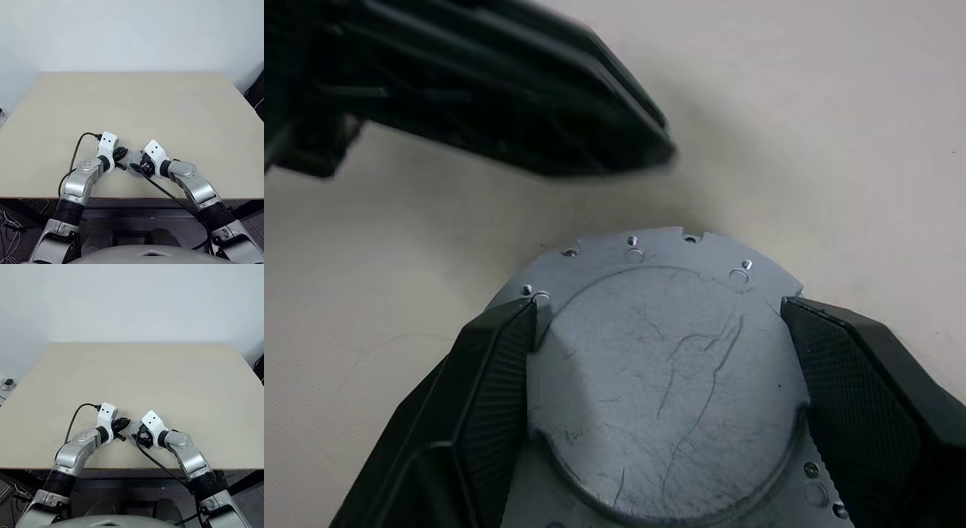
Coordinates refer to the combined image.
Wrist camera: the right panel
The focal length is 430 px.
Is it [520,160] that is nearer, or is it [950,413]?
[950,413]

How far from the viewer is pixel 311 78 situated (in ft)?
0.251

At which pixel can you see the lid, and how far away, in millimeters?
[664, 385], 87 millimeters

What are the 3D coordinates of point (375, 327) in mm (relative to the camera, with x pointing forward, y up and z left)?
(134, -19, 73)

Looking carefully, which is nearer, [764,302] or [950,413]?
[950,413]

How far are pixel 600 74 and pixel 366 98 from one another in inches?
1.82

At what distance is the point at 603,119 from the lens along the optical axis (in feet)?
0.304

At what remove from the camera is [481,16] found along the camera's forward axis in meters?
0.078

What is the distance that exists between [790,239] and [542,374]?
10.6 cm

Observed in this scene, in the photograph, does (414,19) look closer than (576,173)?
Yes

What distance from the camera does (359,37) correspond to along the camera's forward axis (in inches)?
2.88

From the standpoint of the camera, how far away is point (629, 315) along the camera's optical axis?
0.097m

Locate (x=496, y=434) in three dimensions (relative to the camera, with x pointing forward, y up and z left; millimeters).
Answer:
(69, -27, 18)

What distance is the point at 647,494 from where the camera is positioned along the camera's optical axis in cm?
7.6

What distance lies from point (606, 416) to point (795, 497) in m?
0.037

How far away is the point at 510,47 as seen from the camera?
80 mm

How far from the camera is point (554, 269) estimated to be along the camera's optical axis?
108 mm

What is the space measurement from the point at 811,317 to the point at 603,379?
0.144 ft
